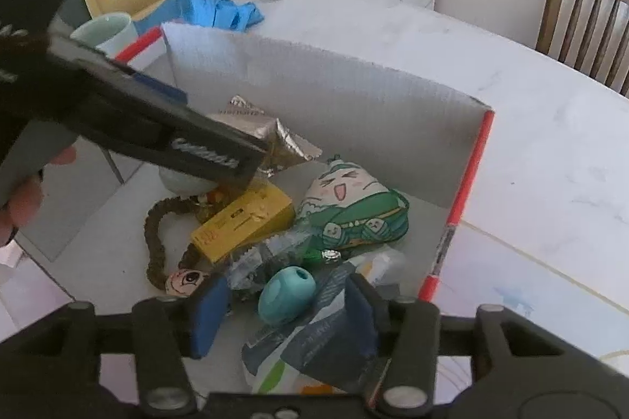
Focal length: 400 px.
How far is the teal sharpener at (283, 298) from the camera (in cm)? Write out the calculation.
True size ≈ 4.0 cm
Endpoints: (261, 321), (310, 272)
Apparent size = √((310 - 261)² + (321 - 272)²) = 69 px
Distance = focal length · true size / apparent size = 400 · 4.0 / 69 = 23.2 cm
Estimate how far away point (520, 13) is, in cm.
94.7
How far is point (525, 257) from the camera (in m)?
0.272
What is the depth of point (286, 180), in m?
0.323
